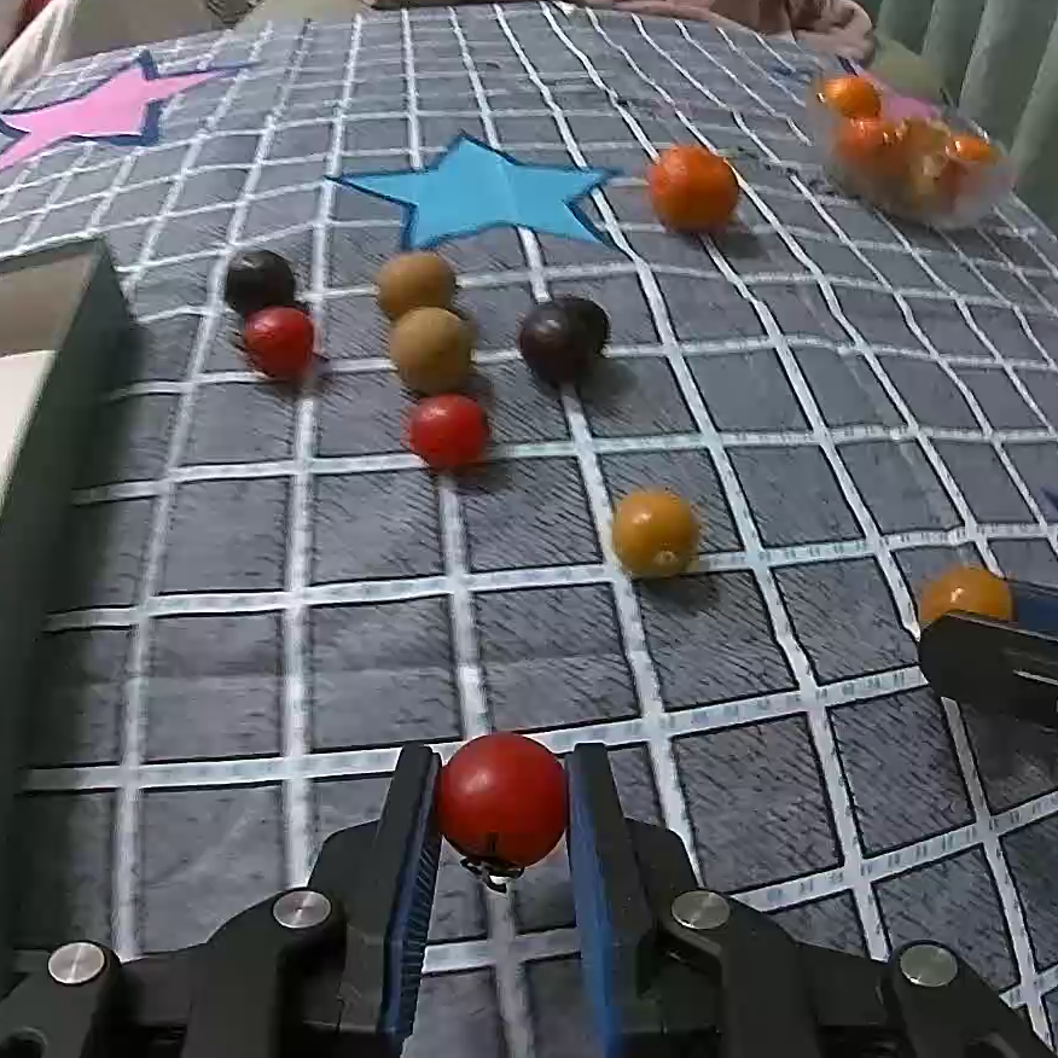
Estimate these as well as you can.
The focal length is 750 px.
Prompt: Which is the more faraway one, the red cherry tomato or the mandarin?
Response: the mandarin

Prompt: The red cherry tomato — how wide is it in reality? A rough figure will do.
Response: around 22 millimeters

